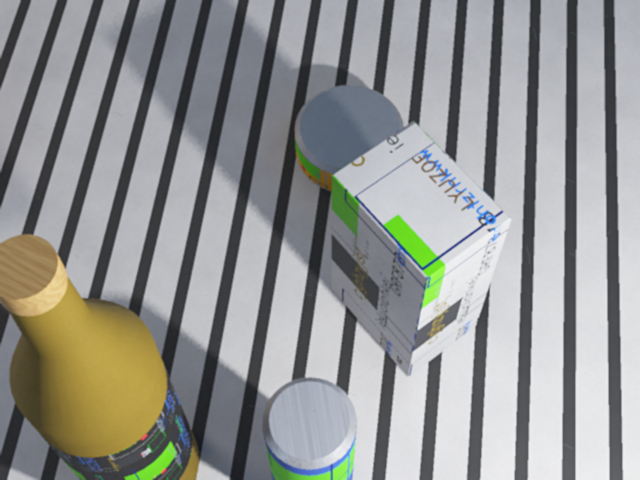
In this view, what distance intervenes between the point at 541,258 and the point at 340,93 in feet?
0.661

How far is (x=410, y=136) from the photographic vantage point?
0.601m

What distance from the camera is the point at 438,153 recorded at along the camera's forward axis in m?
0.595

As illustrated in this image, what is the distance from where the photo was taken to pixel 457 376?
697 millimetres

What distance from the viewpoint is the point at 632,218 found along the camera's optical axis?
75.6 cm

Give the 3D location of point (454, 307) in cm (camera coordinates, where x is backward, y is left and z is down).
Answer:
(-63.8, -8.8, 4.4)

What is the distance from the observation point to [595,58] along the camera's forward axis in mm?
829

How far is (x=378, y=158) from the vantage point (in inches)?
23.35

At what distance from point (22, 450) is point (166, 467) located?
0.143 m

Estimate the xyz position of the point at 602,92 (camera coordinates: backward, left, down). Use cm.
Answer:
(-81.3, -23.4, -12.2)

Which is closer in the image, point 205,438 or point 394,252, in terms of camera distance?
point 394,252

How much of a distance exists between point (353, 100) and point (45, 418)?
0.383m

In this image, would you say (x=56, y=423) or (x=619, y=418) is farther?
(x=619, y=418)

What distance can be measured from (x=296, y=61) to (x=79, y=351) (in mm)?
437

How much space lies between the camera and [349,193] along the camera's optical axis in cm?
58.2

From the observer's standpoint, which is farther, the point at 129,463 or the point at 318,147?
the point at 318,147

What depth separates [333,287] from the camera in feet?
2.374

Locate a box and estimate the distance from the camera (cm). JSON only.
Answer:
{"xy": [413, 246], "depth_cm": 56.5}
